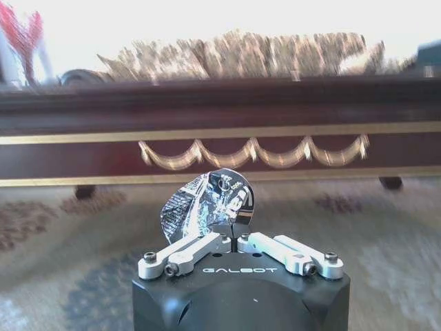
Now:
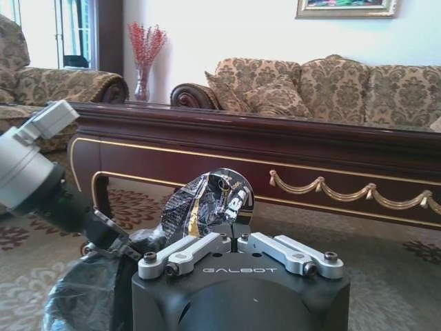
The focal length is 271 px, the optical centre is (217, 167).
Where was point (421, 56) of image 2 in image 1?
[312, 25]
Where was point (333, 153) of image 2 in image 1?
[208, 112]
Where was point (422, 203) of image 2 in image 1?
[307, 154]
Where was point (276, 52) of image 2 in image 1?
[177, 29]
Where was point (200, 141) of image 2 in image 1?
[47, 121]
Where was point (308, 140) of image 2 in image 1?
[175, 100]
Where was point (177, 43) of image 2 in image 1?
[64, 26]
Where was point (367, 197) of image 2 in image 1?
[253, 157]
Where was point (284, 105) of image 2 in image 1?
hidden
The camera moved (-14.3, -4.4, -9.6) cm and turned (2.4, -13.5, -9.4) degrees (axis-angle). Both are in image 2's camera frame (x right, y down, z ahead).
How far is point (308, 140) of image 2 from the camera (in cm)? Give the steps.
Same point in image 1: (175, 100)
Lens distortion: small
With the camera's turn undone = (175, 100) rotated by (-2.4, 13.5, 9.4) degrees = (249, 112)
Shift in x = 249 − 308 = -59 px
Pixels from centre = 249 − 217 = 32 px
Depth = (focal length × move right − pixels from centre × move ahead) ÷ shift = (271 × (-14.3) − 32 × (-9.6)) ÷ (-59) = (-3875.3 − (-307.2)) ÷ (-59) = -3568.1 ÷ (-59) = 60.5 cm
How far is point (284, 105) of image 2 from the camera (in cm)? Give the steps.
Same point in image 1: hidden, so can't triangulate
Depth ≈ 206.0 cm
